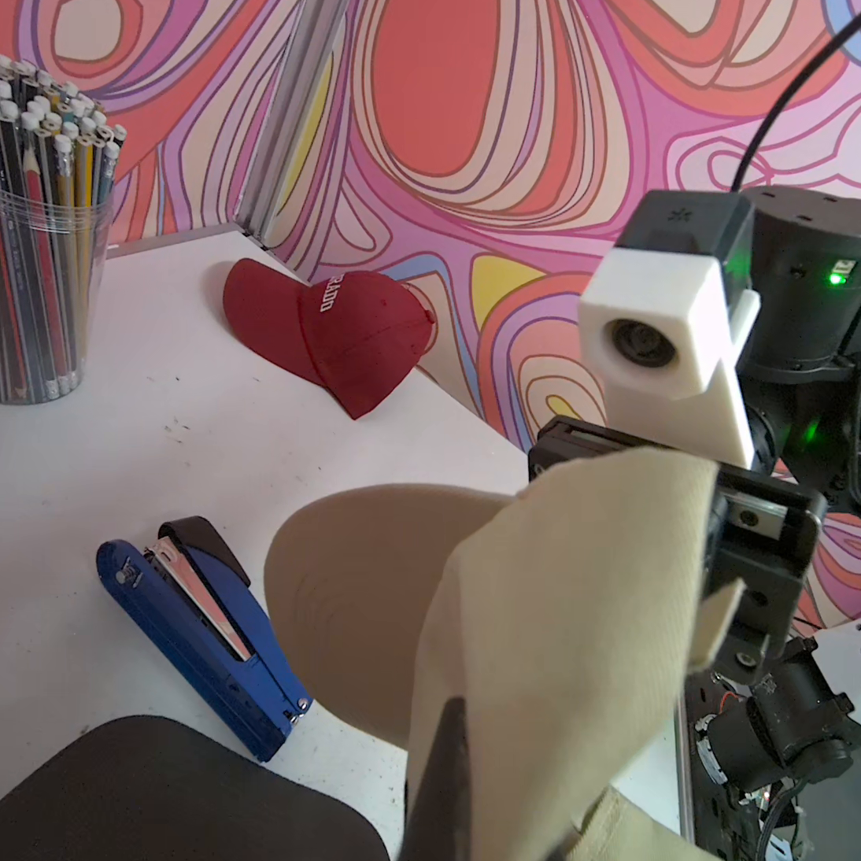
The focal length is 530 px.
[INFO] est. length of the blue stapler @ (178, 585) (cm): 13
[INFO] the blue stapler @ (178, 585) depth from viewpoint (cm): 33
